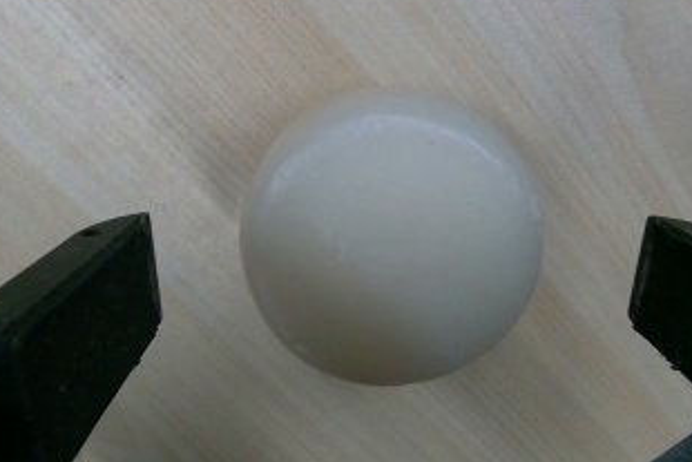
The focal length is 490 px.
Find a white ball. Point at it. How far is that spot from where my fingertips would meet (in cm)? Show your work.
Where the fingertips would meet: pixel (388, 226), depth ~ 11.2 cm
White ball: pixel (391, 233), depth ~ 9.8 cm
Forward = object depth - fingertip depth = 9.8 - 11.2 = -1.4 cm
Right of the fingertips ~ 0.0 cm
Down from the fingertips ~ 0.1 cm
Distance = sqrt(forward**2 + right**2 + down**2) = sqrt((-1.4)**2 + 0.0**2 + 0.1**2) = 1.4 cm
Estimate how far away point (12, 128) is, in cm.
12.7
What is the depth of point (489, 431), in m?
0.155
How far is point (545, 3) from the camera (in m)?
0.123
